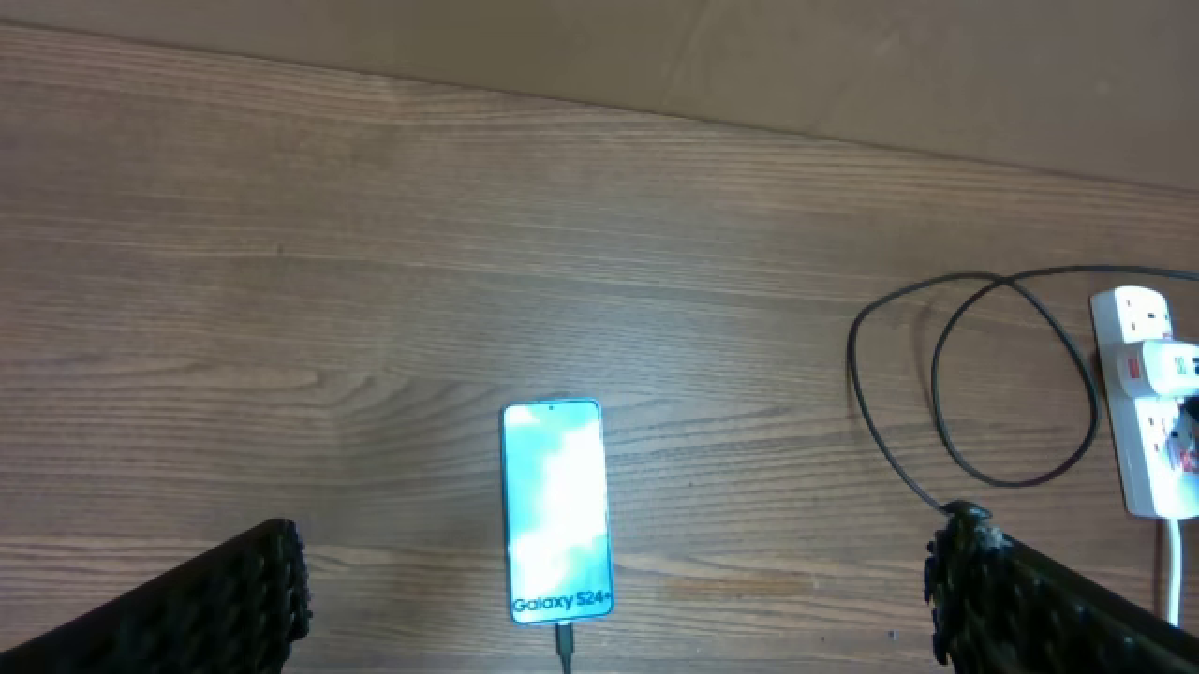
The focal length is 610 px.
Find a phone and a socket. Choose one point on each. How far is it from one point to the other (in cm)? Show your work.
Phone: at (551, 429), depth ≈ 46.4 cm
Socket: at (1130, 311), depth ≈ 55.8 cm
Gap across the image ≈ 53.7 cm
Depth gap = 55.8 − 46.4 = 9.4 cm
Total distance = √(gap across the image² + depth gap²) = √(53.7² + 9.4²) = 54.5 cm
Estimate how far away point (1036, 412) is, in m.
0.548
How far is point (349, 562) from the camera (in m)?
0.428
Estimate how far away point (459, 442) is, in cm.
45.9
